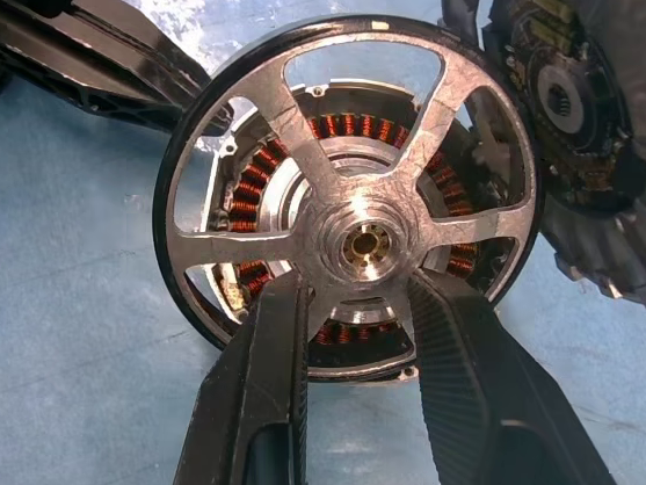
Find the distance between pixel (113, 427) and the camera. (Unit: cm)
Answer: Estimated at 14.7 centimeters.
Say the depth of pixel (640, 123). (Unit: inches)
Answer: Looks like 3.1 inches.
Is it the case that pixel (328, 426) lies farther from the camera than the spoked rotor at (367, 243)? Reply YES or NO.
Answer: YES
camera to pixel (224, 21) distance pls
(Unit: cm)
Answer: Its depth is about 18.5 centimeters.
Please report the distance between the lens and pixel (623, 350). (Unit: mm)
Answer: Looks like 178 millimeters.
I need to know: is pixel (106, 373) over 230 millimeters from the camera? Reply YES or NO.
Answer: NO
